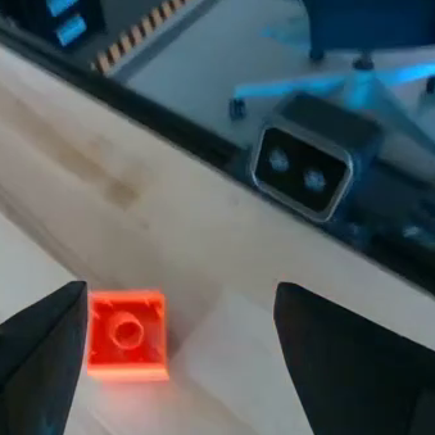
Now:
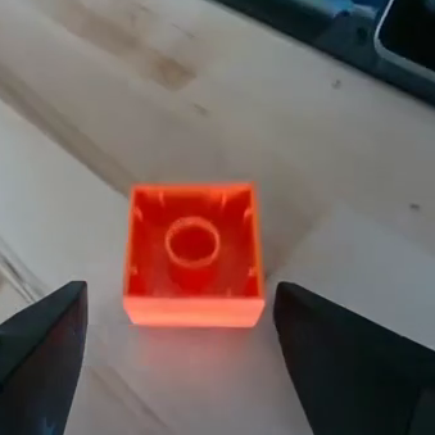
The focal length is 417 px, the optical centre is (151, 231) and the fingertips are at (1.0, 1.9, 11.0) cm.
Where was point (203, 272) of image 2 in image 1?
[133, 350]
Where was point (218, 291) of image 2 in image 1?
[145, 361]
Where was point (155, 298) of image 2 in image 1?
[107, 368]
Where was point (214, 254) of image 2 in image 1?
[140, 339]
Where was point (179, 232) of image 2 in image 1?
[119, 326]
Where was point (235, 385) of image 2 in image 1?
[161, 418]
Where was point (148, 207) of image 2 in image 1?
[103, 307]
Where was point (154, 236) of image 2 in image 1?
[105, 328]
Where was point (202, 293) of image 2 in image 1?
[135, 362]
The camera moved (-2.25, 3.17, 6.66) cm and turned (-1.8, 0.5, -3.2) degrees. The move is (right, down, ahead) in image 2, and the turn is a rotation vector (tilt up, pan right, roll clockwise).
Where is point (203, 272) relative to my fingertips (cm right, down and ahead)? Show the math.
Same point in image 1: (133, 350)
Lens distortion: small
Without the rotation = (133, 350) rotated by (1.8, -0.5, 3.2) degrees = (123, 335)
Parallax in x = 123 - 203 = -80 px
Pixels from centre = 123 - 151 = -28 px
Depth = (focal length · move right - pixels from centre · move ahead) / parallax = (417 · (-2.25) - (-28) · 6.66) / (-80) = (-938.25 - (-186.48)) / (-80) = -751.77 / (-80) = 9.4 cm
Right of the camera = (x - centre x) · depth / focal length = (203 - 151) · 9.4 / 417 = 1.2 cm
Down from the camera = (y - centre y) · depth / focal length = (272 - 231) · 9.4 / 417 = 0.9 cm
From the fingertips = (right, down, depth) - fingertips = (1.2, 0.9, 9.4) - (1.0, 1.9, 11.0) = (0.2, -1.0, -1.6) cm
Between the fingers? maybe
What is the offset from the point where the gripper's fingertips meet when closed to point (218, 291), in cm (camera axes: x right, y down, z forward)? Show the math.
Same point in image 1: (145, 361)
Lens distortion: small
Without the rotation = (145, 361) rotated by (1.8, -0.5, 3.2) degrees = (135, 346)
Parallax in x = 135 - 218 = -83 px
Pixels from centre = 135 - 151 = -16 px
Depth = (focal length · move right - pixels from centre · move ahead) / parallax = (417 · (-2.25) - (-16) · 6.66) / (-83) = (-938.25 - (-106.56)) / (-83) = -831.69 / (-83) = 10.0 cm
Right of the camera = (x - centre x) · depth / focal length = (218 - 151) · 10.0 / 417 = 1.6 cm
Down from the camera = (y - centre y) · depth / focal length = (291 - 231) · 10.0 / 417 = 1.4 cm
From the fingertips = (right, down, depth) - fingertips = (1.6, 1.4, 10.0) - (1.0, 1.9, 11.0) = (0.6, -0.5, -1.0) cm
Between the fingers? yes
